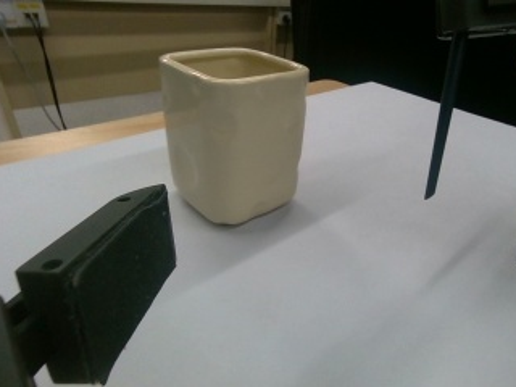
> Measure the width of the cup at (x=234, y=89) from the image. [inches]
3.7 in
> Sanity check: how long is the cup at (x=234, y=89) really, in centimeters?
13.5 cm
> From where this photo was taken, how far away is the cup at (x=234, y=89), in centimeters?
19.8 cm
